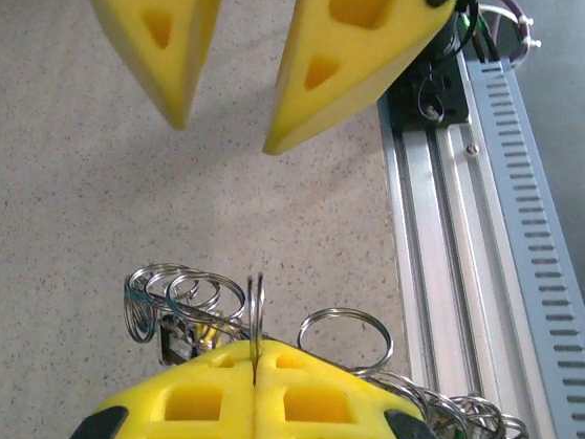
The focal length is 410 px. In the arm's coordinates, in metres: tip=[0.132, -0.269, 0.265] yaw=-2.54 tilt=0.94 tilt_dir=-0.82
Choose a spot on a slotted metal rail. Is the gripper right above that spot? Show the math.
Slotted metal rail: pixel (501, 225)
Going straight down, the gripper lands at: (324, 398)
Gap right in the picture: about 0.156 m
Gap up in the picture: about 0.130 m
Picture right, in the arm's axes = (cos(yaw), sin(yaw)) = (cos(-2.54), sin(-2.54)) = (-0.824, -0.566)
Picture up, in the arm's axes = (-sin(yaw), cos(yaw)) = (0.566, -0.824)
Move = gap right * picture right + gap up * picture up = 0.156 * (-0.824, -0.566) + 0.130 * (0.566, -0.824) = (-0.055, -0.195) m
Goal = tip + move = (0.132, -0.269) + (-0.055, -0.195) = (0.077, -0.464) m
Length of the move = sqrt((-0.055)^2 + (-0.195)^2) = 0.203 m
Lined up (within 0.02 m)? 0.203 >= 0.02, so no
